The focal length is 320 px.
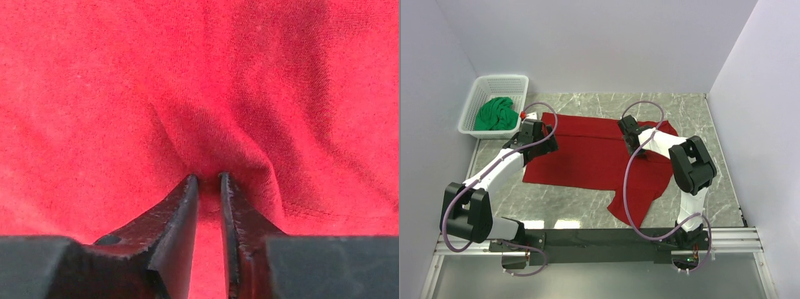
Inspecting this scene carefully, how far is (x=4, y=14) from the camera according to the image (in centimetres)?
11.5

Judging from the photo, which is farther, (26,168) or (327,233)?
(327,233)

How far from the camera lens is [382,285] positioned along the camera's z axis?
3.0cm

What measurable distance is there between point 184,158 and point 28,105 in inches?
2.68

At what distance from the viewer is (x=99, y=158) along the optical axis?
14.7 cm

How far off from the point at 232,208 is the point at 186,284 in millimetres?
34

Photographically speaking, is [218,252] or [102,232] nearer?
[102,232]

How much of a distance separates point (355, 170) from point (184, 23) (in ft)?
0.384

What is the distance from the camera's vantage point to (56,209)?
15.0cm

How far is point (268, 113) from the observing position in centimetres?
14.9

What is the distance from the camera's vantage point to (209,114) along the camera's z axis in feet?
0.462

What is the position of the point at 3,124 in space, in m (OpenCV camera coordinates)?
(-0.077, -0.010, 0.130)

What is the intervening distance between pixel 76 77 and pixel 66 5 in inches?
1.04

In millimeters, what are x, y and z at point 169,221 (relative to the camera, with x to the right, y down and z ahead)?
(-8, 20, 91)

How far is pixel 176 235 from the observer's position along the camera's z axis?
0.088 meters

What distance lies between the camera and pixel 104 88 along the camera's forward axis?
5.25 inches

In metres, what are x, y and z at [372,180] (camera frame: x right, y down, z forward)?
(0.096, 0.017, 0.171)

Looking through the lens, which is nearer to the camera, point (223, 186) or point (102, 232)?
point (223, 186)

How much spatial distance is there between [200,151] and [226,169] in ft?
0.054

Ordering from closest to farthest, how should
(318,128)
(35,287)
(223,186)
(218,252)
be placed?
1. (35,287)
2. (223,186)
3. (318,128)
4. (218,252)

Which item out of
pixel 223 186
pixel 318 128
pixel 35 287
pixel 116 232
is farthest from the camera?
pixel 318 128

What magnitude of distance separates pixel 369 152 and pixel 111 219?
13.7cm

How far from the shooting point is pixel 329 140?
15.9cm
